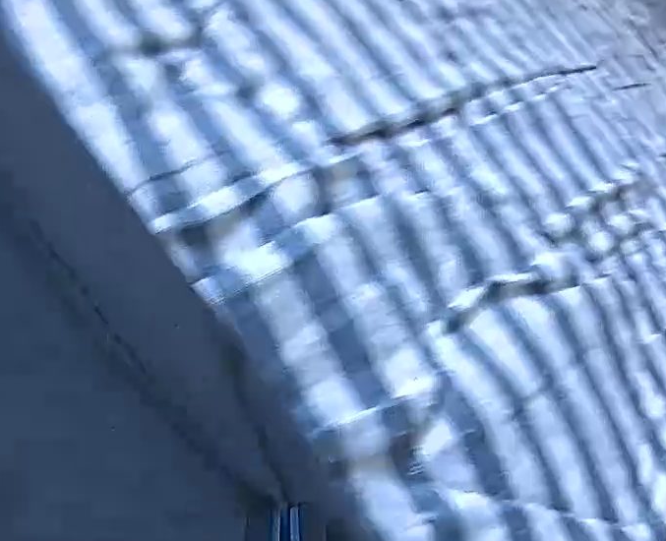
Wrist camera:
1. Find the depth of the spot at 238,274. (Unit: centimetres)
It's about 16.2 centimetres away.
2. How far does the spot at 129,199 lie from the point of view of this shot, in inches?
It's about 6.3 inches away.
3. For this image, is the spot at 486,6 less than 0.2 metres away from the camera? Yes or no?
No.
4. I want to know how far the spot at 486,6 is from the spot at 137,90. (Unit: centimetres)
I get 21.2 centimetres.
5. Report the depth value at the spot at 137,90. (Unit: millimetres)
Its depth is about 176 millimetres.
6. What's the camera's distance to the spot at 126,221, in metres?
0.157 metres or so.
